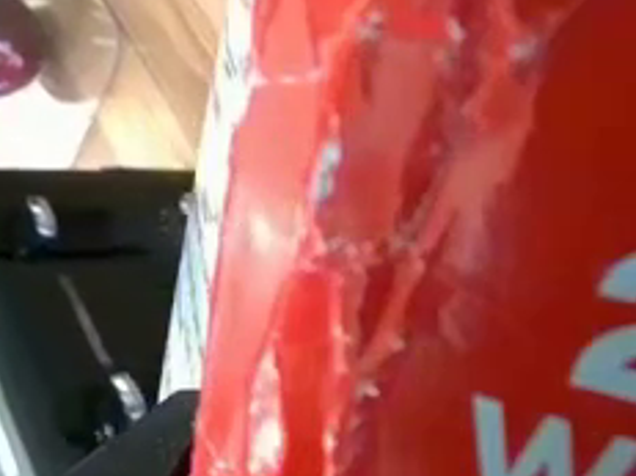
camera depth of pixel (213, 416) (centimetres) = 6.3
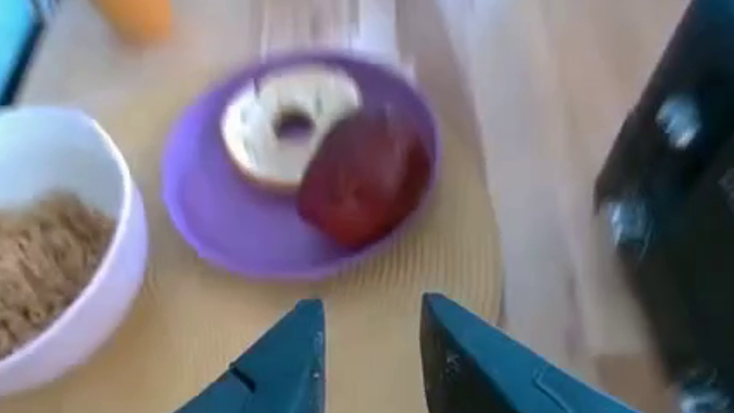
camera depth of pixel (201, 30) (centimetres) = 51.9
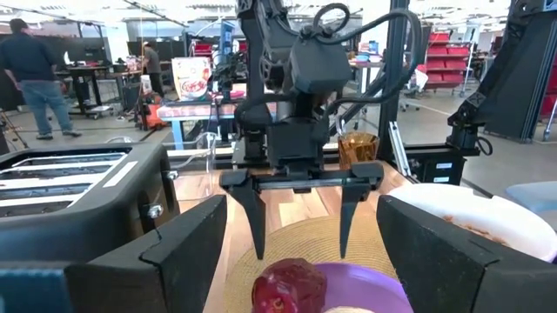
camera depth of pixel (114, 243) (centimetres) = 25.7
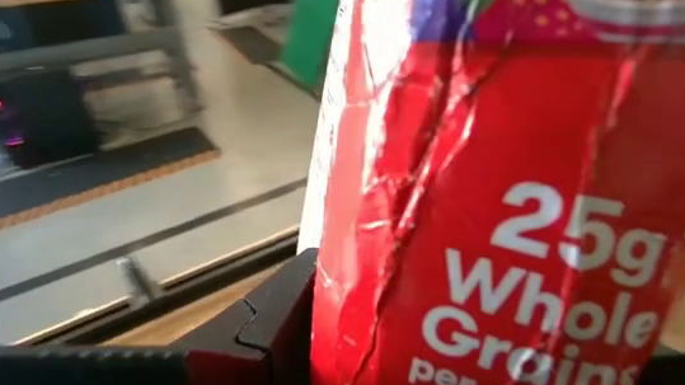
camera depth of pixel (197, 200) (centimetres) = 209.6
